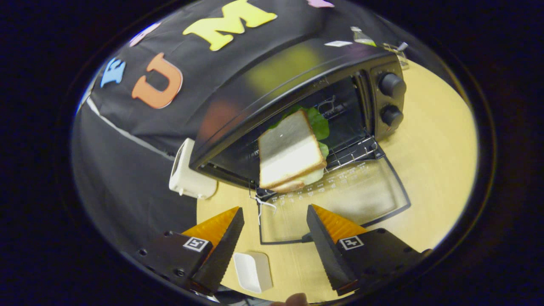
Operator: For this photo, is pixel 351,74 or pixel 312,62 closer to the camera?
Robot: pixel 351,74
Operator: What is the depth value of pixel 235,171?
Robot: 23.8cm
Operator: Which sits in front relative to the camera, pixel 298,198 or pixel 190,137?
Robot: pixel 298,198
Operator: Report the depth value at pixel 324,188.
Robot: 24.4cm
Operator: What distance separates pixel 270,256 from the camera?
Robot: 20.9cm
Operator: How distant is pixel 298,198 from pixel 351,74?
Robot: 25.6cm
